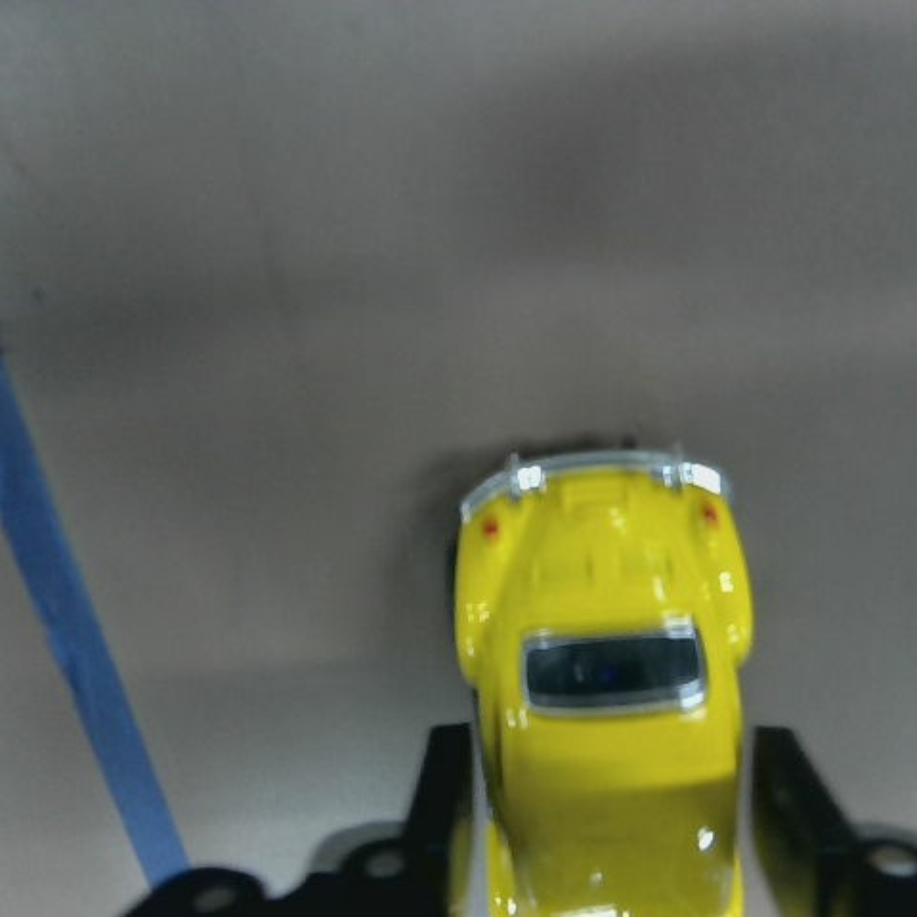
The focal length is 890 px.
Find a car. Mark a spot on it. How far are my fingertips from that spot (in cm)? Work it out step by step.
Where the fingertips would meet: pixel (608, 779), depth ≈ 16.0 cm
Car: pixel (600, 568), depth ≈ 13.3 cm
Forward = object depth − fingertip depth = 13.3 − 16.0 = -2.7 cm
Right of the fingertips ≈ -0.3 cm
Down from the fingertips ≈ -4.1 cm
Total distance = √(forward² + right² + down²) = √((-2.7)² + (-0.3)² + (-4.1)²) = 4.9 cm
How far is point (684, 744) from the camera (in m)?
0.13
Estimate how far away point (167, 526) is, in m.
0.15
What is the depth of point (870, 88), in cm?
12.7
